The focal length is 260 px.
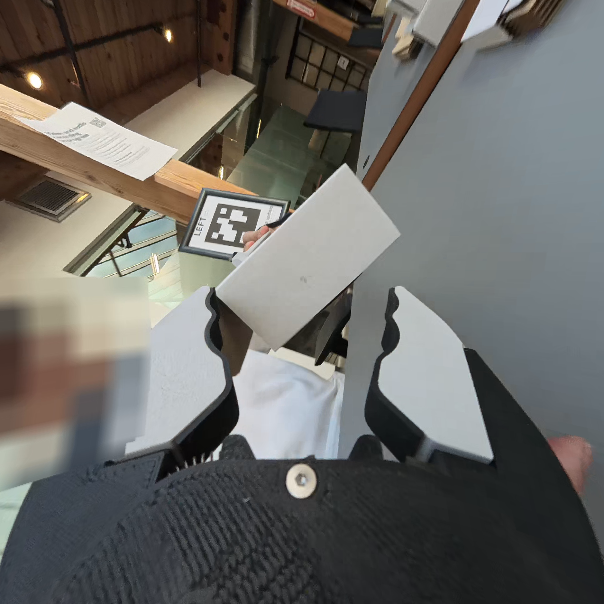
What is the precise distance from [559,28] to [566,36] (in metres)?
0.021

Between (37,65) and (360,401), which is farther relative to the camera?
(37,65)

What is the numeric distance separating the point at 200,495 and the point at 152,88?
5155 mm

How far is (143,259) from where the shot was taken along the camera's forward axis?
3748 mm

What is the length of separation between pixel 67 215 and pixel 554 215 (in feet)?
10.298

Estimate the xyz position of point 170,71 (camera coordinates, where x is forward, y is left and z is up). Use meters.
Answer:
(3.982, 2.020, 3.562)

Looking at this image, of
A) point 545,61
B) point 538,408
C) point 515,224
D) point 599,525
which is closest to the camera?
point 599,525

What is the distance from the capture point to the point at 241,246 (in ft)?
2.669

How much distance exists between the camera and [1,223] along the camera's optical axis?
2051mm

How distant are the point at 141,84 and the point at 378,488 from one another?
5.082 metres

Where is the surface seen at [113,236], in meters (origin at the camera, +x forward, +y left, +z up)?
(2.428, 1.767, 0.615)

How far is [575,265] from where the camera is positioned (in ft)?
0.503

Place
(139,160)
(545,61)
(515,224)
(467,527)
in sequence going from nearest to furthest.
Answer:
(467,527), (515,224), (545,61), (139,160)

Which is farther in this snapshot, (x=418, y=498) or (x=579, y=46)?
(x=579, y=46)

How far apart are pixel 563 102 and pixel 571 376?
214mm

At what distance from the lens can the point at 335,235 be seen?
151 mm

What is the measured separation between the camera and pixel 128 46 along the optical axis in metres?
3.087

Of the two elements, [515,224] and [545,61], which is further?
[545,61]

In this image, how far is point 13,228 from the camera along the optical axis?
6.786 feet

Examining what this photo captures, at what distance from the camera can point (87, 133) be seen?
3.252 feet

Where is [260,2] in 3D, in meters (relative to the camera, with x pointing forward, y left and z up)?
(4.181, 0.666, 4.876)

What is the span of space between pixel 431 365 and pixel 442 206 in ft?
0.983

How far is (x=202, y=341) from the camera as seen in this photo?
0.293ft
